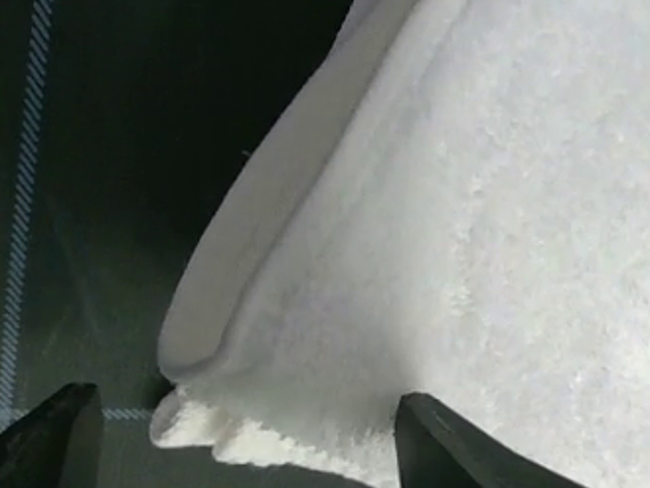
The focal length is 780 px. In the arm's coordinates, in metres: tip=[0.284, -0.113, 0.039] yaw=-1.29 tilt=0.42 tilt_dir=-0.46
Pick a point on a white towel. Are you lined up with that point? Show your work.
White towel: pixel (571, 196)
Spot straight below the gripper: (247, 405)
Offset right in the picture ≈ 0.069 m
Offset up in the picture ≈ 0.032 m
Picture right, in the arm's axes = (cos(yaw), sin(yaw)) = (cos(-1.29), sin(-1.29)) = (0.277, -0.961)
Picture up, in the arm's axes = (-sin(yaw), cos(yaw)) = (0.961, 0.277)
Move = offset right × picture right + offset up × picture up = 0.069 × (0.277, -0.961) + 0.032 × (0.961, 0.277) = (0.050, -0.057) m
New position = tip + move = (0.284, -0.113) + (0.050, -0.057) = (0.334, -0.170) m
Distance to move = √(0.050² + (-0.057)²) = 0.076 m
Lined up (within 0.02 m)? 0.076 ≥ 0.02, so no
